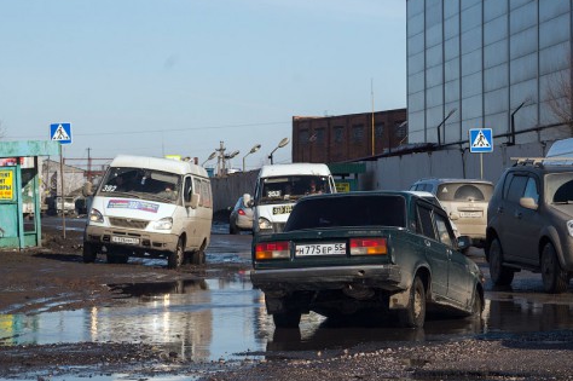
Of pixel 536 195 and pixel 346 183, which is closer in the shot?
pixel 536 195

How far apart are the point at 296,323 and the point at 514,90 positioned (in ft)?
159

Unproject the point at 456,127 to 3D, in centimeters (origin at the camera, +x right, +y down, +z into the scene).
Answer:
(979, -362, 6926)

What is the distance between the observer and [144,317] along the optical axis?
14487 mm

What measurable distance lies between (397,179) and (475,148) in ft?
83.4

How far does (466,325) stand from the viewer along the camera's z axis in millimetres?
13384

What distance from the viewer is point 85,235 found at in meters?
25.5

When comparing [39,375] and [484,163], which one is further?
[484,163]

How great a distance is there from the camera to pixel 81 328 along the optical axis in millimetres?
13206

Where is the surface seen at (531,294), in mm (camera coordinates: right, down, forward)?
(3617, 1536, 17748)

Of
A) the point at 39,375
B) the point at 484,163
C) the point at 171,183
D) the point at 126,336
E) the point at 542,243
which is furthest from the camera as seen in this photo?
the point at 484,163

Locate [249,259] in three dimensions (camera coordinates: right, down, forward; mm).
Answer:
(-869, 1626, 28452)

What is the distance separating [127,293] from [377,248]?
7209 millimetres

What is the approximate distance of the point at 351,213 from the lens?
1344cm

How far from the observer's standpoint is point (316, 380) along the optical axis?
883cm

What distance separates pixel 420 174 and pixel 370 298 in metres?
45.2

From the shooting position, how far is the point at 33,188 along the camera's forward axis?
33.8m

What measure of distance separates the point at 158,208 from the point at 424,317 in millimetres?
12012

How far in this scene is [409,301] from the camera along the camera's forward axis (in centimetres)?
1261

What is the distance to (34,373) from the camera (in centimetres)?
954

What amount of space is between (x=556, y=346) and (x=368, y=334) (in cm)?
221

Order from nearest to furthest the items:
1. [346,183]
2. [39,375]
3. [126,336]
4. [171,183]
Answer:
[39,375] → [126,336] → [171,183] → [346,183]

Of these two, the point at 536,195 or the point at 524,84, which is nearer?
the point at 536,195
